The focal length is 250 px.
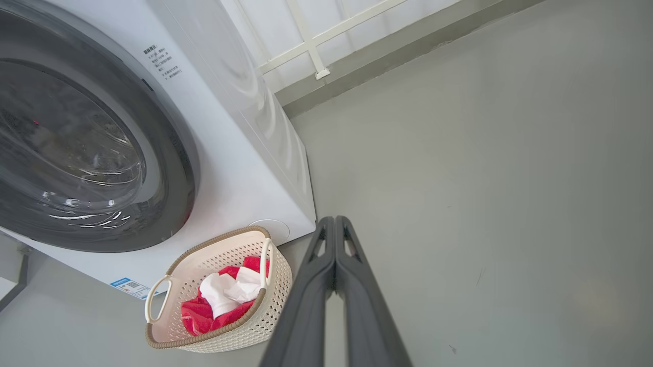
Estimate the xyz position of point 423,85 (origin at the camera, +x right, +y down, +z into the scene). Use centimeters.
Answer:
(41.6, -49.8, 103.7)

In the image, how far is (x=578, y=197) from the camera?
49.6 cm

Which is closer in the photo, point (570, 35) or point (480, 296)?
point (480, 296)

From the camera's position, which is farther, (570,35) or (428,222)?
(570,35)

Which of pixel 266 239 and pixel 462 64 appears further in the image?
pixel 462 64

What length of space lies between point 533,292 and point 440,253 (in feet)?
0.565

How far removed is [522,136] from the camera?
25.97 inches

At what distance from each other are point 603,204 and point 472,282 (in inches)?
12.16

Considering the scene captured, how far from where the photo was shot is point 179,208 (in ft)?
1.671

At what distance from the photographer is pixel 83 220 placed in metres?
0.552

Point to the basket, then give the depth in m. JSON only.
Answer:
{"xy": [275, 298], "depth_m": 0.516}

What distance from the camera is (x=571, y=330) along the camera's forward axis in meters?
0.368

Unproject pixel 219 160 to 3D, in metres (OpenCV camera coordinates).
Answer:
(-0.214, -0.089, 0.508)

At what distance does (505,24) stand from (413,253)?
4.132 feet

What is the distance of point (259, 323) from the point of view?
1.612ft

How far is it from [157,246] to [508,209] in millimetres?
859

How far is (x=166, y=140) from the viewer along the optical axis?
416 millimetres

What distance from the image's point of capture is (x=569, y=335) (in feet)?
1.199
